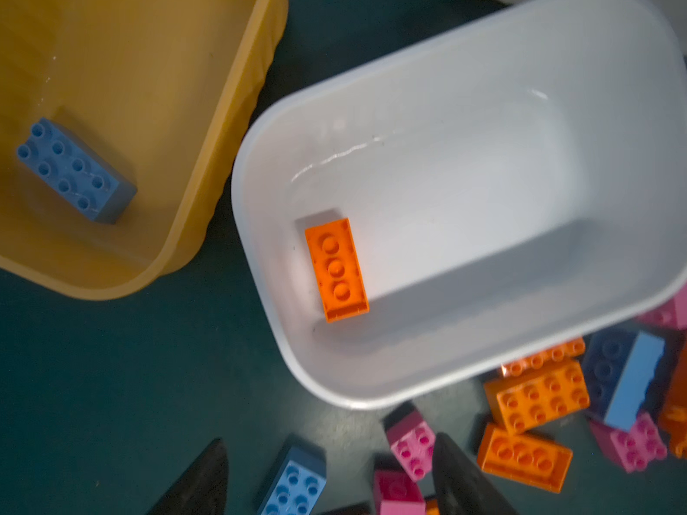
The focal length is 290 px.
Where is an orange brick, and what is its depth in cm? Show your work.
Location: (331, 247)
Opposite edges: (316, 275), (359, 264)
Size in pixels = sqrt((359 - 316)^2 + (275 - 264)^2) = 44 px
Actual size: about 3.1 cm
Distance = focal length * actual size / size in pixels = 290 * 3.1 / 44 = 20.4 cm
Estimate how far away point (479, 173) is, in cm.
21.3
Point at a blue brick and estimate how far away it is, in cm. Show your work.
Location: (54, 153)
Opposite edges: (57, 192), (92, 151)
Size in pixels = sqrt((92 - 57)^2 + (192 - 151)^2) = 54 px
Actual size: about 3.4 cm
Distance = focal length * actual size / size in pixels = 290 * 3.4 / 54 = 18.3 cm
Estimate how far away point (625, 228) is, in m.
0.191
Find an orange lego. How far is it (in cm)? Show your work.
Location: (528, 459)
Opposite edges: (480, 445), (567, 471)
Size in pixels = sqrt((567 - 480)^2 + (471 - 445)^2) = 91 px
Actual size: about 6.7 cm
Distance = focal length * actual size / size in pixels = 290 * 6.7 / 91 = 21.4 cm
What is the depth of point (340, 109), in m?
0.159
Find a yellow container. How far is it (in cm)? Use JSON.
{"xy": [144, 69], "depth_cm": 20.4}
